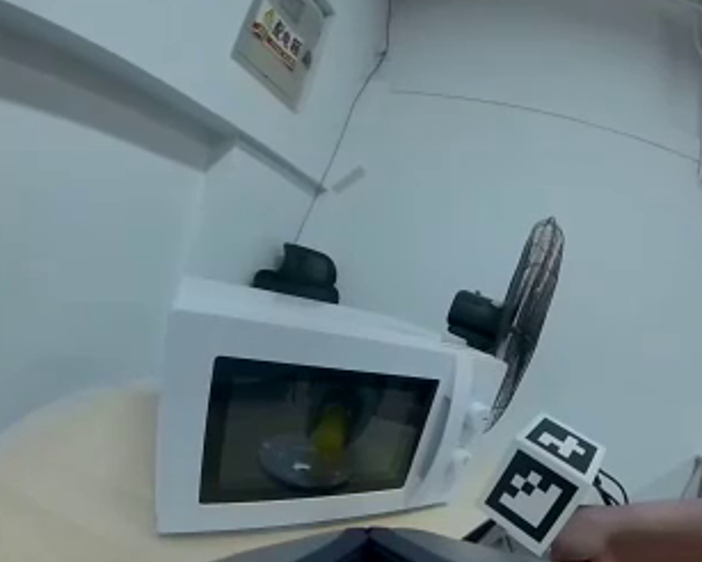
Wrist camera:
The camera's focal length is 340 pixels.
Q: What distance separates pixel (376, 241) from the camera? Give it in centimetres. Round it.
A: Approximately 178 centimetres
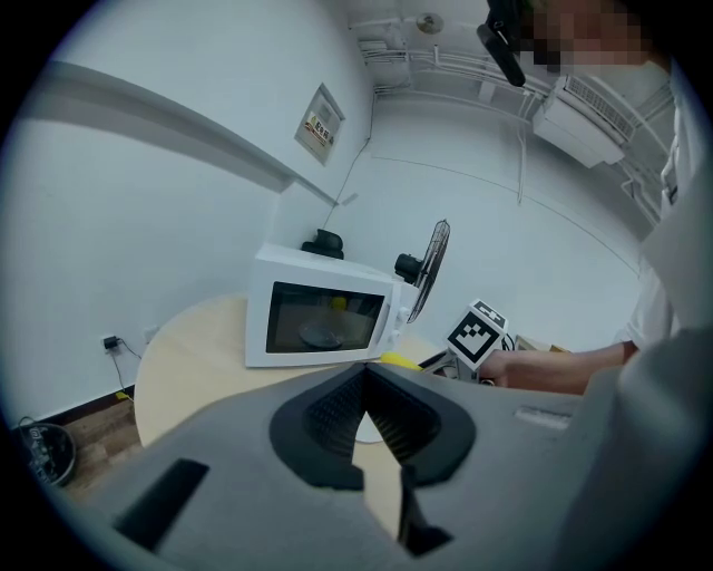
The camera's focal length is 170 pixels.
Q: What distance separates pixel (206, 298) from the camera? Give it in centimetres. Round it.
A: Approximately 86 centimetres
